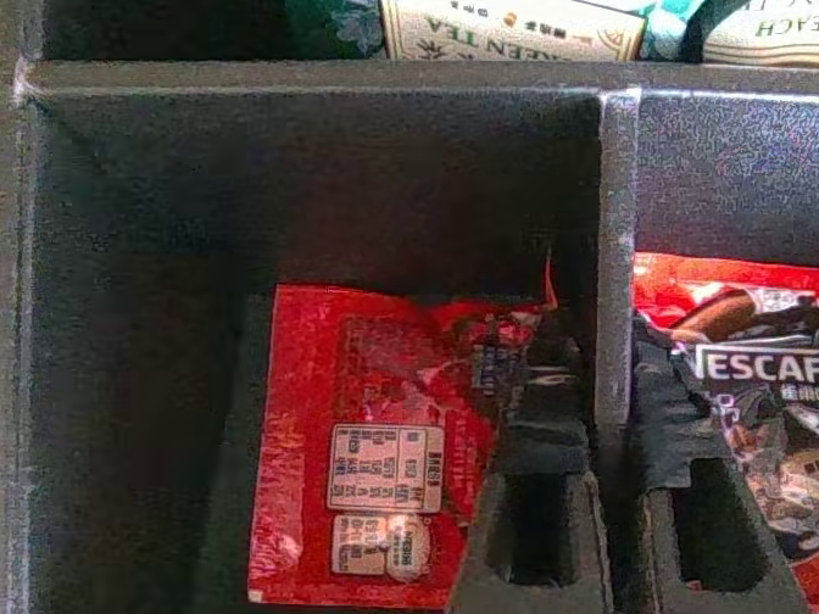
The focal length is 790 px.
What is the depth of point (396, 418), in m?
0.191
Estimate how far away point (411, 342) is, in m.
0.195
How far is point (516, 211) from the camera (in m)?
0.159
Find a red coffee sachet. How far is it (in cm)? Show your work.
Pixel: (350, 441)
Edges: (375, 606), (407, 299)
Span in pixels = sqrt((407 - 375)^2 + (606 - 299)^2) = 309 px
Physical span ≈ 7.4 cm
Distance = focal length * physical span / span in pixels = 790 * 7.4 / 309 = 18.9 cm
